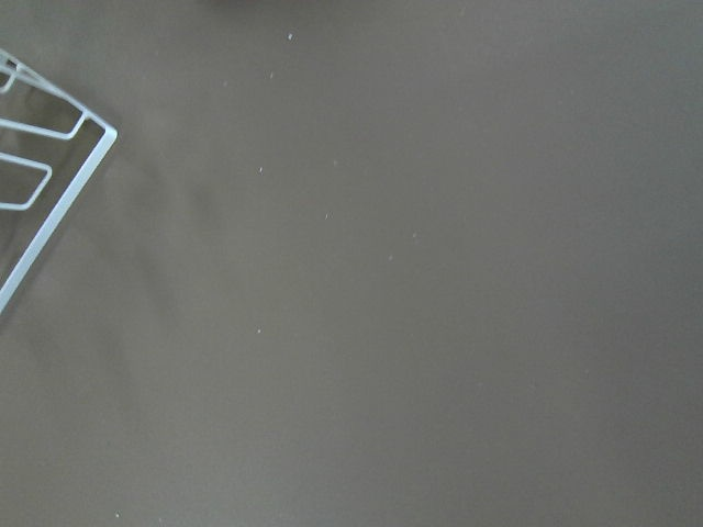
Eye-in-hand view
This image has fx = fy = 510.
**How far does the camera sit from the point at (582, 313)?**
Somewhere near 37.7 centimeters.

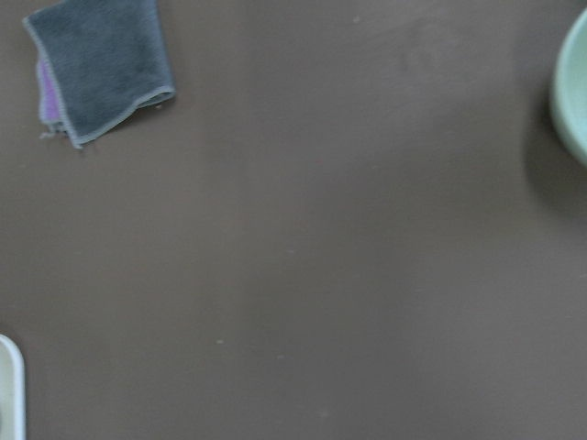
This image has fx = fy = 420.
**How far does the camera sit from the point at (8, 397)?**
Somewhere near 38.4 centimeters.

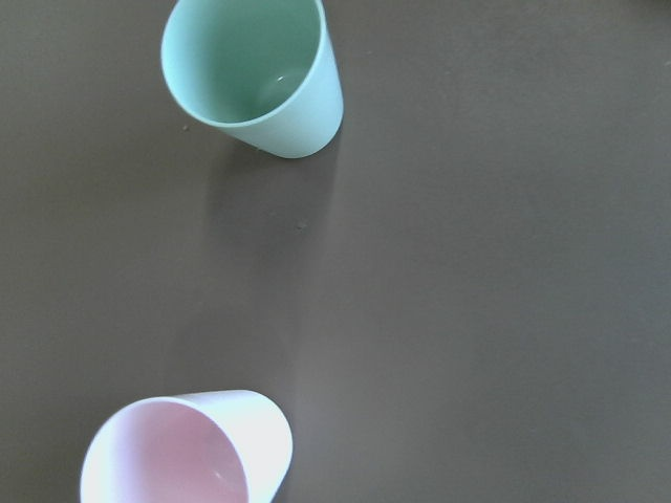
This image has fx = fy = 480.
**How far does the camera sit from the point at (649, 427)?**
Somewhere near 23.0 centimeters.

